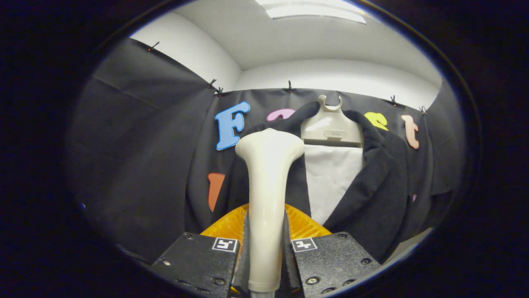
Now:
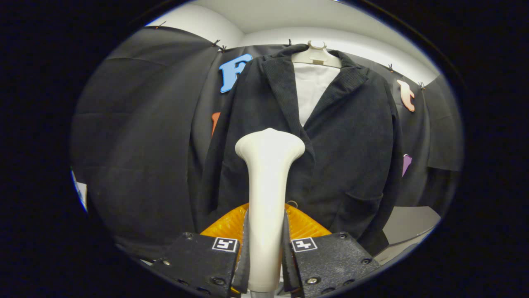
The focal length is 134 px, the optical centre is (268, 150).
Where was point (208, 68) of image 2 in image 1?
[203, 116]
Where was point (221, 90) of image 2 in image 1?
[217, 147]
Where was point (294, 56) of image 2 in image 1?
[303, 125]
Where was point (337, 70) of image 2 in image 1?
[358, 152]
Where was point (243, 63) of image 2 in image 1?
[240, 115]
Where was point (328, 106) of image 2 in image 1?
[345, 218]
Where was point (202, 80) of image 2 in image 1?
[197, 132]
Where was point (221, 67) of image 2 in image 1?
[217, 116]
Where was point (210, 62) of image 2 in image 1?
[206, 109]
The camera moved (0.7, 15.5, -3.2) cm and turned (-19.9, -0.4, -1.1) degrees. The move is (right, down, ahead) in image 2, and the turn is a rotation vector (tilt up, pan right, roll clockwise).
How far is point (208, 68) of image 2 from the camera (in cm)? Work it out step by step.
Match in image 1: (203, 116)
Lens distortion: too large to triangulate
Depth by eye ≈ 71.9 cm
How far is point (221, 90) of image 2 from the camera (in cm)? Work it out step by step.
Match in image 1: (217, 147)
Lens distortion: too large to triangulate
Depth by eye ≈ 75.8 cm
